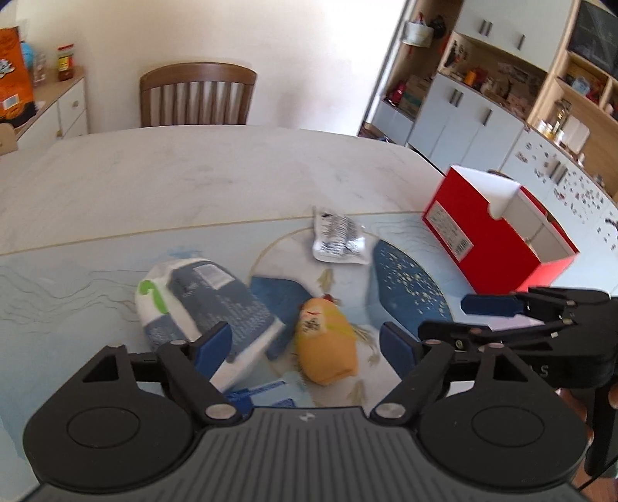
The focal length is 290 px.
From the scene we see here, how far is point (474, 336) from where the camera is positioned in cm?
14.7

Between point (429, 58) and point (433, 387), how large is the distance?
319.3 cm

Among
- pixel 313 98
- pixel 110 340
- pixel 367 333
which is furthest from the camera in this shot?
pixel 313 98

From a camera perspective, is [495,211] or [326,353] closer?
[326,353]

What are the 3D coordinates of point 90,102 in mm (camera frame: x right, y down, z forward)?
(-848, -606, 771)

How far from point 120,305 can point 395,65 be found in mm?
3274

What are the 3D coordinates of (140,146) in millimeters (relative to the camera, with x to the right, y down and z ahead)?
(-289, -191, 414)

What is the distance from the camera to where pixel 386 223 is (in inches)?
16.77

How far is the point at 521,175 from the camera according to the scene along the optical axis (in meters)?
1.582

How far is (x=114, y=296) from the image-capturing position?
0.760 feet

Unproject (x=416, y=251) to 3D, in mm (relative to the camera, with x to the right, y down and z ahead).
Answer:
(159, -7, 397)

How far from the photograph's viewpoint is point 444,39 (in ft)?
6.492

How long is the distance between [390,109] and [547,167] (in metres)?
1.792

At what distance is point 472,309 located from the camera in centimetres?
22.2

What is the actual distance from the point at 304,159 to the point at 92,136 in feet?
1.391

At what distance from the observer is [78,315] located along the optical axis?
205 millimetres

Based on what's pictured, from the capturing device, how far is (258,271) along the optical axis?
30.1 centimetres

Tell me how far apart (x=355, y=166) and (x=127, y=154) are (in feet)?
1.368

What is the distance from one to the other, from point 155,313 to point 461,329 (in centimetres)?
21.7

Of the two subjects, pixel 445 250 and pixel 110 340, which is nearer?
pixel 110 340

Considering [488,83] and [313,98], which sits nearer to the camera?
[313,98]

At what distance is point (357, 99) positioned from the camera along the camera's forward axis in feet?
4.090

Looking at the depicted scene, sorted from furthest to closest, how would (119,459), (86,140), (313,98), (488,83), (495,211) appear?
(488,83), (313,98), (495,211), (86,140), (119,459)
